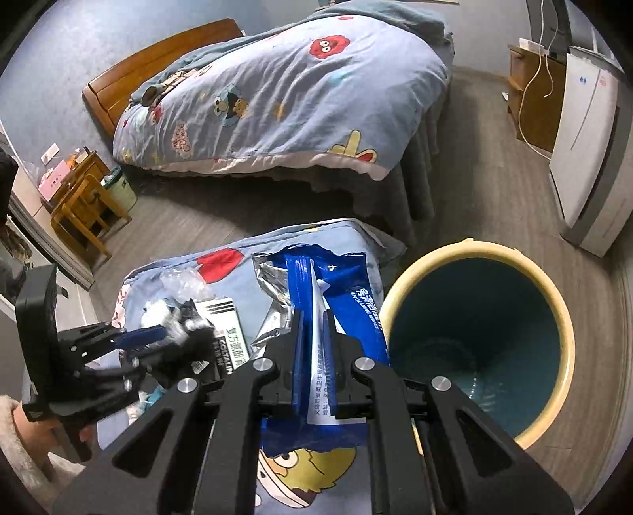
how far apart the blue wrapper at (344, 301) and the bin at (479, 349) 38.8 cm
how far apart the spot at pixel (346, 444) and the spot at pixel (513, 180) 97.3 cm
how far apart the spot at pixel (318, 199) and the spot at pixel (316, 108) 43.4 cm
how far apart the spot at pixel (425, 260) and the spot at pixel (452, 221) 44.3 cm
